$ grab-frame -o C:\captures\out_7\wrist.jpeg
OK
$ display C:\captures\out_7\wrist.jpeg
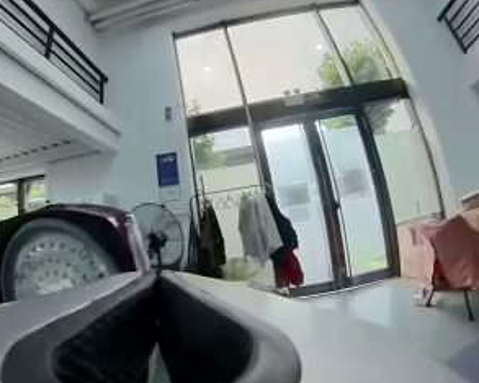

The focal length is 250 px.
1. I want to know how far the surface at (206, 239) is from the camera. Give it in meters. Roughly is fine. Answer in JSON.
{"estimate_m": 2.8}
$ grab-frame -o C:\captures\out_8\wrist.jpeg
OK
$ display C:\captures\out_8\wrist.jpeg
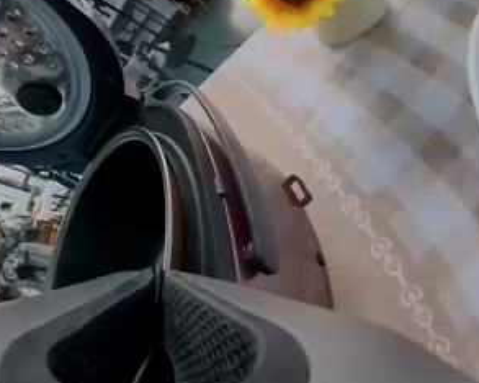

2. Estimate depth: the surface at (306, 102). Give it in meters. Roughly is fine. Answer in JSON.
{"estimate_m": 0.3}
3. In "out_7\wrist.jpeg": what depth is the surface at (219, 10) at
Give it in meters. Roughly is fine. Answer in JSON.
{"estimate_m": 3.6}
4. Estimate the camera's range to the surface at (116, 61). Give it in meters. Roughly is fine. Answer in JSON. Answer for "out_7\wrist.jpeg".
{"estimate_m": 3.4}
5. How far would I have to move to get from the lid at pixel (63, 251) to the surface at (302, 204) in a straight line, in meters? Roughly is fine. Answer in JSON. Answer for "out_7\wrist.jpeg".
{"estimate_m": 3.4}
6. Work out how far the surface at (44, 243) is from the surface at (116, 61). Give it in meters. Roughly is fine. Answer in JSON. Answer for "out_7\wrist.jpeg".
{"estimate_m": 4.3}
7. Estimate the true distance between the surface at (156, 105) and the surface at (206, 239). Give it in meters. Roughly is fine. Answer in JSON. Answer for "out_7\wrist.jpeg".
{"estimate_m": 2.1}
